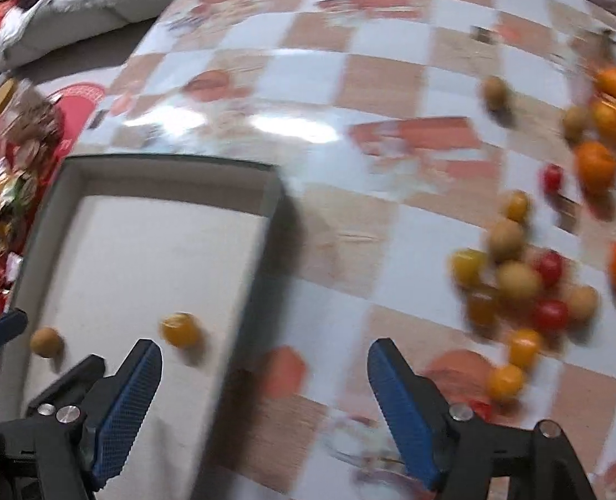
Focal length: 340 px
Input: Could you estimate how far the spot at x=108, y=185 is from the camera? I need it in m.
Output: Roughly 0.257 m from the viewpoint.
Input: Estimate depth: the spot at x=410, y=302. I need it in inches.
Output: Around 7.4 in.
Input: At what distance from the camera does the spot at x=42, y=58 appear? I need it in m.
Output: Its depth is about 1.484 m.
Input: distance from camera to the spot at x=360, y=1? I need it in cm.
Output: 27.3 cm, roughly.
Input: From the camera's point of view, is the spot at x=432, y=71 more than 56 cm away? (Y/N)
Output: N
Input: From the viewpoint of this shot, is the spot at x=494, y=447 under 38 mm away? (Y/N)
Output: N
